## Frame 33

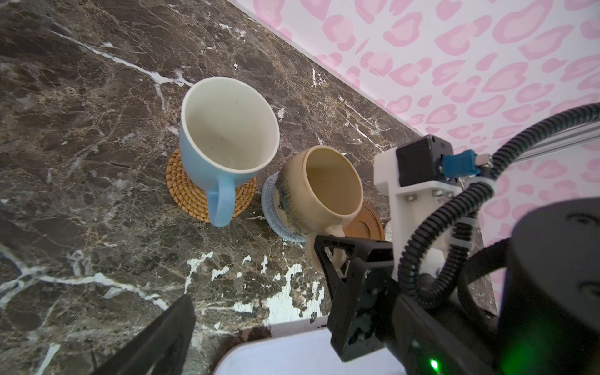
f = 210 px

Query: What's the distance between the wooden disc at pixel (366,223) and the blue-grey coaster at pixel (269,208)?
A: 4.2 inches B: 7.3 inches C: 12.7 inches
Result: B: 7.3 inches
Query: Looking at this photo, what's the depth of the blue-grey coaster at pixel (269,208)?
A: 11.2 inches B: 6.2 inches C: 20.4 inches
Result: A: 11.2 inches
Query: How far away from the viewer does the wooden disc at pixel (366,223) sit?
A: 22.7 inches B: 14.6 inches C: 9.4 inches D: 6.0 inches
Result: B: 14.6 inches
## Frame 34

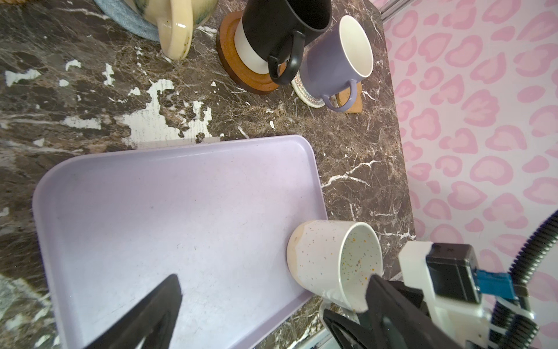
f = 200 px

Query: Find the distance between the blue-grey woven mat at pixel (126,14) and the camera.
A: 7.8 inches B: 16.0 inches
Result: A: 7.8 inches
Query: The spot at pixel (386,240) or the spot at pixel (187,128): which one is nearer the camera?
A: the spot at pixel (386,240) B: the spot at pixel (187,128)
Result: B: the spot at pixel (187,128)
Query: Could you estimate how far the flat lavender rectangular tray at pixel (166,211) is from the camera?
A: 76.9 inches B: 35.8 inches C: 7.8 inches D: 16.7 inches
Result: C: 7.8 inches
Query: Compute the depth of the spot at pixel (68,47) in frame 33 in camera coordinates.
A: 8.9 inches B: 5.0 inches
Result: A: 8.9 inches
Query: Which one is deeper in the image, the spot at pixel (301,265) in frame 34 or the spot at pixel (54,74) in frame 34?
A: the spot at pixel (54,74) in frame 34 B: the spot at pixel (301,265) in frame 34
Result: B: the spot at pixel (301,265) in frame 34
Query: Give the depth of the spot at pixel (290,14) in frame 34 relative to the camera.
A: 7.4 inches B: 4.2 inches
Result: A: 7.4 inches
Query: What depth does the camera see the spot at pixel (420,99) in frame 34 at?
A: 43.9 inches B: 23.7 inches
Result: B: 23.7 inches
